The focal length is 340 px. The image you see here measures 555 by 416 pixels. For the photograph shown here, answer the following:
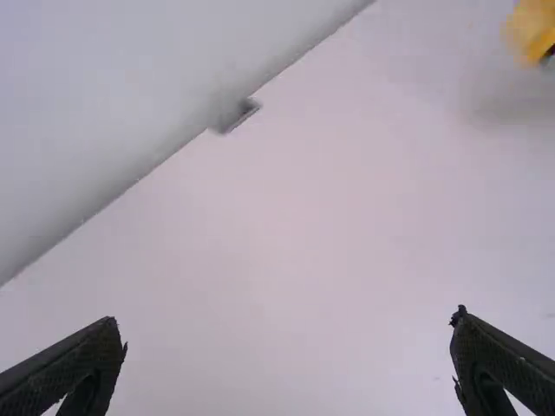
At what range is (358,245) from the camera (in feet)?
0.944

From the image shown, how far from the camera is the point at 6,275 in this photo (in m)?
0.349

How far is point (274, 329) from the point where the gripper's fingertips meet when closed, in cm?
17.3

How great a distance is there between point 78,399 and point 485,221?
0.298 metres

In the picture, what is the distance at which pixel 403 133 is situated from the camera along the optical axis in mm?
355

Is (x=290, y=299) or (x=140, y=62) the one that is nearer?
(x=290, y=299)

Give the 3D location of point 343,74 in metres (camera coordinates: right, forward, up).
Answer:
(0.075, 0.433, 0.175)

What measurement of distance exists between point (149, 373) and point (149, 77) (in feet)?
0.951

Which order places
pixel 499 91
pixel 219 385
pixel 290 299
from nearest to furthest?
pixel 219 385, pixel 290 299, pixel 499 91

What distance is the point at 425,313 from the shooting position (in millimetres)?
247

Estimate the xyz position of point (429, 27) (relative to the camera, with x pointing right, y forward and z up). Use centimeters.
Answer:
(20.0, 46.4, 25.5)

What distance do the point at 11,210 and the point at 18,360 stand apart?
0.463 ft

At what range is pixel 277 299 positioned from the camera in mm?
272

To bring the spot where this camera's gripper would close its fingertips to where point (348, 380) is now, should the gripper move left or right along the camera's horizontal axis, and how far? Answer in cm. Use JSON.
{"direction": "right", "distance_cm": 4.3}

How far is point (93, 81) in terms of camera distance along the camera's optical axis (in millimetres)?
323

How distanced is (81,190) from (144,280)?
0.141m

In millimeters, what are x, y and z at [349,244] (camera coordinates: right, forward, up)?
(55, 290, -29)

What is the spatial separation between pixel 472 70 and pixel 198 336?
1.354 feet

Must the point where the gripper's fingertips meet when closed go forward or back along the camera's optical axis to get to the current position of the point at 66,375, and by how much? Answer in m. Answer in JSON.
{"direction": "back", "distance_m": 0.023}

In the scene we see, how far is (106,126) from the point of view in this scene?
352mm

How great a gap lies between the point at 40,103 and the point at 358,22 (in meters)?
0.429

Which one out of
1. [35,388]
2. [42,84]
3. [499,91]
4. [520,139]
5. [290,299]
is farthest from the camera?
[499,91]

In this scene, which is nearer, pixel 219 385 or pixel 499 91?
pixel 219 385

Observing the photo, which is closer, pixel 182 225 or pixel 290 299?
pixel 290 299

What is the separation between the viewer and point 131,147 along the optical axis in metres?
0.383

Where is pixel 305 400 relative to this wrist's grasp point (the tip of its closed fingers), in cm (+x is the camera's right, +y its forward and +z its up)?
(1.3, 13.2, -9.3)

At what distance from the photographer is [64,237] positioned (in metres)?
0.374
